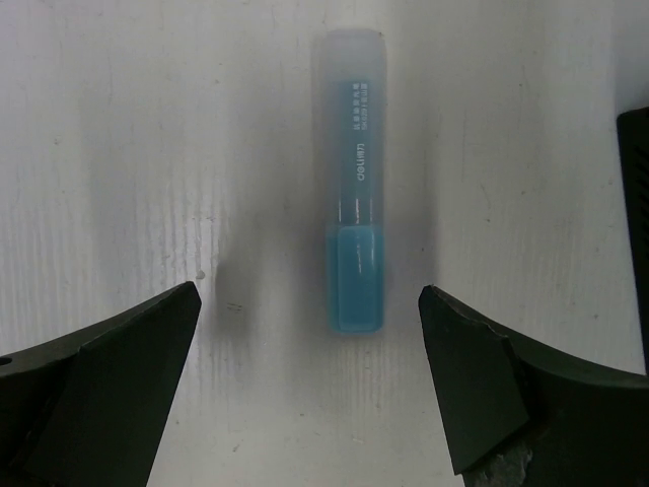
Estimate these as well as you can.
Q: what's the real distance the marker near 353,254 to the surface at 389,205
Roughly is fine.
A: 30mm
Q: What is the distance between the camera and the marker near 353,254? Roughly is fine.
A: The depth is 152mm.
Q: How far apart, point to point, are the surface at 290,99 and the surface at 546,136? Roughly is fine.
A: Close to 107mm.
